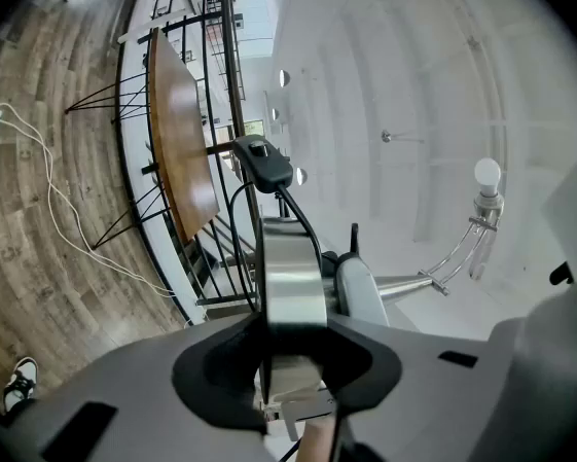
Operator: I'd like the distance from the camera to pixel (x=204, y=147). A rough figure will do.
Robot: 95 cm
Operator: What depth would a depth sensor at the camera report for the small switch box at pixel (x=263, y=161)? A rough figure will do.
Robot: 16 cm
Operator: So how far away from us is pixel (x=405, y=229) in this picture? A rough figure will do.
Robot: 280 cm
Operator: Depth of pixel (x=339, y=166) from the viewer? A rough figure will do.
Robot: 461 cm
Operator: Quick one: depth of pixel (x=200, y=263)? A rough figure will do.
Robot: 241 cm
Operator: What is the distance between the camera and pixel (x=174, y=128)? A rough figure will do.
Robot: 55 cm
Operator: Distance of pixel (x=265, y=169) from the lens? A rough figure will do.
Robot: 15 cm
